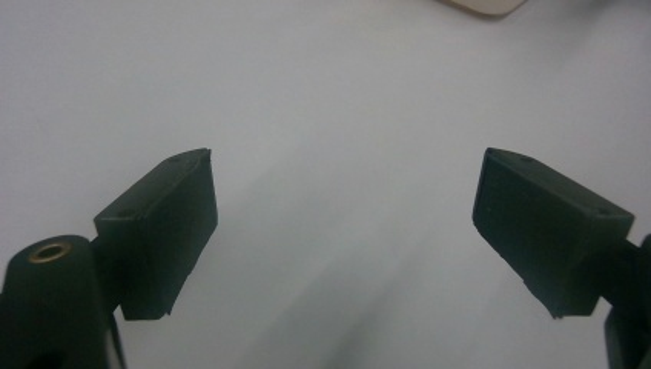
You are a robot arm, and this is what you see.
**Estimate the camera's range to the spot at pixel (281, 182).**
~17.0 centimetres

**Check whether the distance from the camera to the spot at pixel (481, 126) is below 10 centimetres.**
no

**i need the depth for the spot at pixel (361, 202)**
~16.4 centimetres

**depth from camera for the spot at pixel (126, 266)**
~6.9 centimetres

